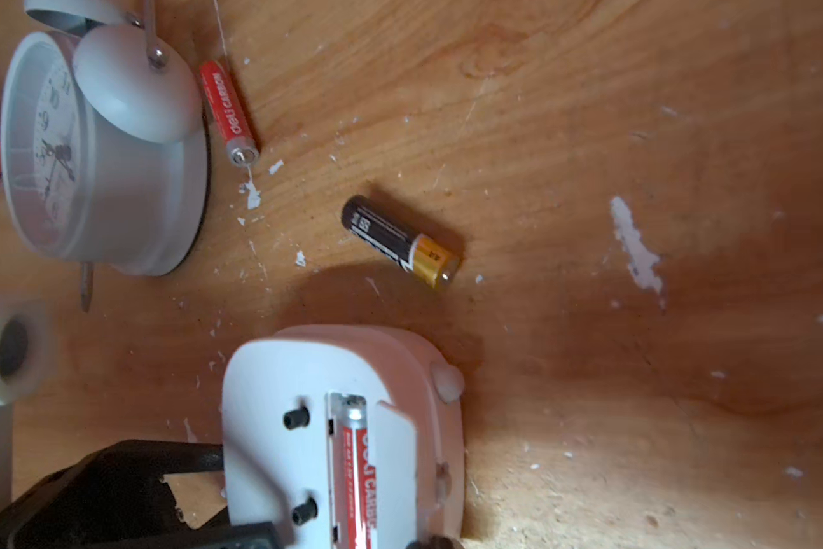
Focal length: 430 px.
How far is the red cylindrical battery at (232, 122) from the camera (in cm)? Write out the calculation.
Physical span ≈ 5.1 cm
Endpoints: (209, 60), (248, 166)
Span in the image = √((248 - 209)² + (166 - 60)²) = 113 px
Distance = focal length × physical span / span in the image = 430 × 5.1 / 113 = 19.4 cm
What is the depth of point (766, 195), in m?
0.107
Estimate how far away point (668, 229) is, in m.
0.118
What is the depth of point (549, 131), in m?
0.134
